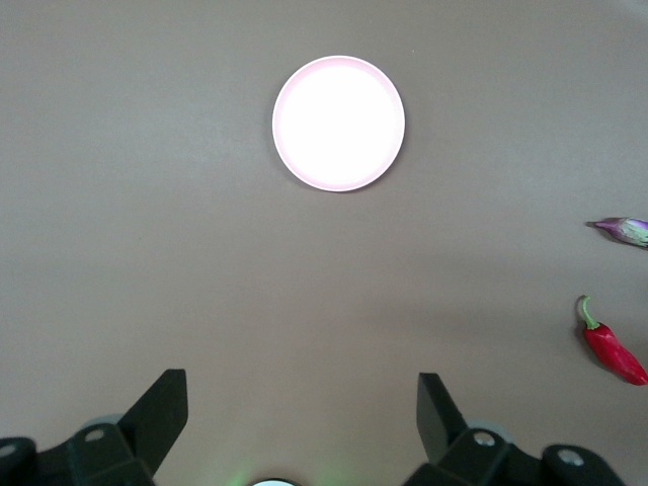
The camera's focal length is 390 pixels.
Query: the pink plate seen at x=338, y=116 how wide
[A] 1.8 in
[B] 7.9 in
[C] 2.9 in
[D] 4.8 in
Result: B
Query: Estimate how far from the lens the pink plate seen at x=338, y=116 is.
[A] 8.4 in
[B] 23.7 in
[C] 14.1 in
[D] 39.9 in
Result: B
